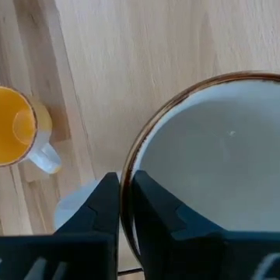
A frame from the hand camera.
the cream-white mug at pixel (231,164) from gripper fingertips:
60 millimeters
